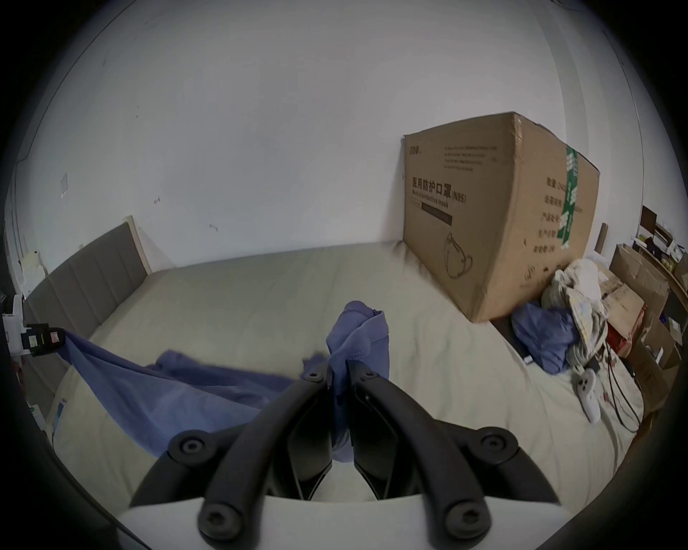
Pick the nearer of the spot at (x=400, y=301) and the spot at (x=312, y=260). Answer: the spot at (x=400, y=301)
need distance the spot at (x=280, y=360) to the spot at (x=374, y=386)
Answer in meters. Answer: around 0.377m
The spot at (x=280, y=360) nearer to the lens than the spot at (x=367, y=168)? Answer: yes
Determine the distance from the spot at (x=325, y=328) to the spot at (x=312, y=260). Answer in meters. Answer: around 0.394m
What is the direct line distance between the spot at (x=367, y=168) and the spot at (x=400, y=301)? Answer in meters. Answer: around 0.593m
